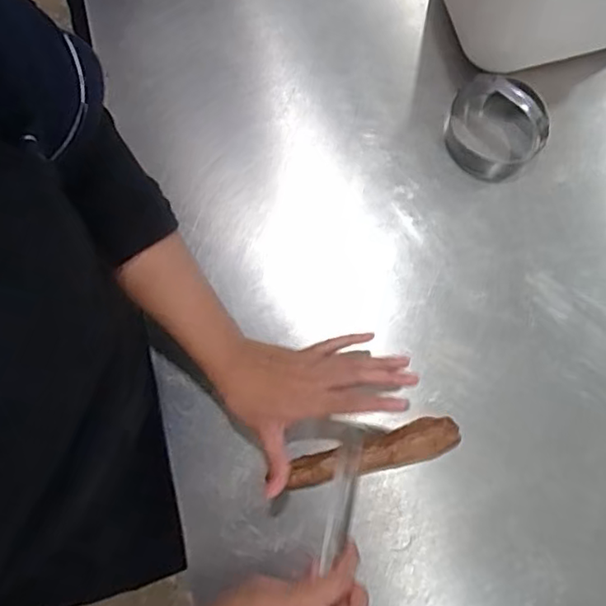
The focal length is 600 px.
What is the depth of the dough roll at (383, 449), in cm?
54.9
